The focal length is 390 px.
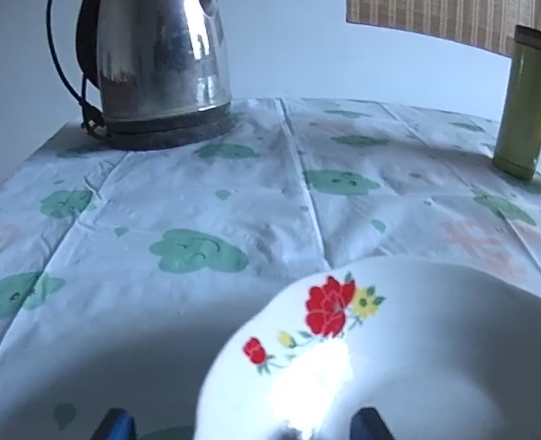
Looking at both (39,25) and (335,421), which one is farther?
(39,25)

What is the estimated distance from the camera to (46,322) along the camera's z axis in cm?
18.4

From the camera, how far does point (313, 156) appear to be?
38.3 cm

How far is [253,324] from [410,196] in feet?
0.772

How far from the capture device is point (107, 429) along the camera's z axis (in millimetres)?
87

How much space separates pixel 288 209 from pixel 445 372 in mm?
171

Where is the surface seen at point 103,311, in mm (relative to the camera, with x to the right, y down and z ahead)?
(-91, 47, 193)

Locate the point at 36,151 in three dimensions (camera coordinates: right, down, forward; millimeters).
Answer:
(-306, -109, 451)

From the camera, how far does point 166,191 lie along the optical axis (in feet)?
1.042

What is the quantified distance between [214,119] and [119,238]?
0.741ft

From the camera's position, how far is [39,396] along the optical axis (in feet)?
0.464

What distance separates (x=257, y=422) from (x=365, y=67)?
1.770 m

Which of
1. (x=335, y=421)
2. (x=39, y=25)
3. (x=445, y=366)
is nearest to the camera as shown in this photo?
(x=335, y=421)

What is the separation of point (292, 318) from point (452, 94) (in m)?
1.913

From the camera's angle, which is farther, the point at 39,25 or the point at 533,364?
the point at 39,25

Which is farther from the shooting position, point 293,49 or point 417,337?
point 293,49

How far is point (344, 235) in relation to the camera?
0.262 metres

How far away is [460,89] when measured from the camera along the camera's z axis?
1679 millimetres

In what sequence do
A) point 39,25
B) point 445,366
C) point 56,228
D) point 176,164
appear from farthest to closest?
point 39,25, point 176,164, point 56,228, point 445,366

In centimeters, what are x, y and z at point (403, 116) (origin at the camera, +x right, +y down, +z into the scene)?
(20.4, -16.8, 56.8)

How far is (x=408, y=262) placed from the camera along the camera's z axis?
0.534ft

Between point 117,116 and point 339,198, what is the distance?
0.270 meters

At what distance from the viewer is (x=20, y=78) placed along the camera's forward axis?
1505 millimetres
